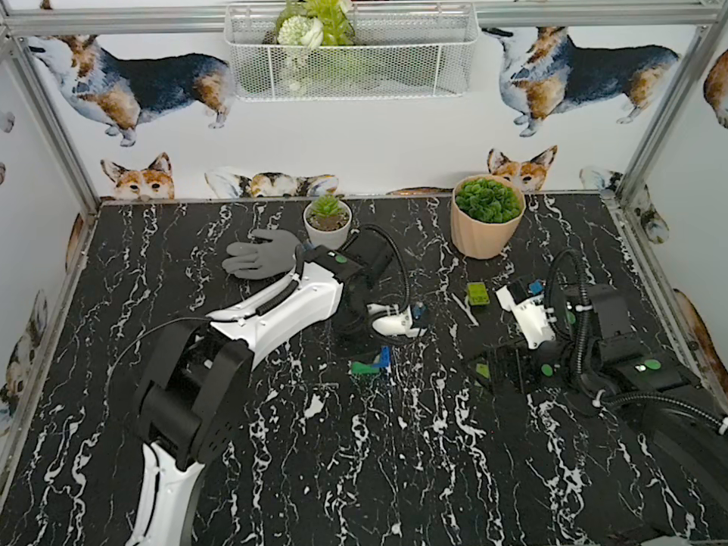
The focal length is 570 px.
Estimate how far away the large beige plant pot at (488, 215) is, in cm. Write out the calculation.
True span ≈ 13.6 cm
Opposite edges: (451, 215), (524, 215)
Span in the image = 524 − 451 = 73 px
Distance from the camera = focal length × true span ÷ span in the image = 570 × 13.6 ÷ 73 = 106.2 cm
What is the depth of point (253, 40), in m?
0.953
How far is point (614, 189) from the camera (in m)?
1.286
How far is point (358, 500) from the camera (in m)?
0.842
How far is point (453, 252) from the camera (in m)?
1.145
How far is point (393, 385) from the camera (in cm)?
96.1
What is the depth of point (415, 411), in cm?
93.0
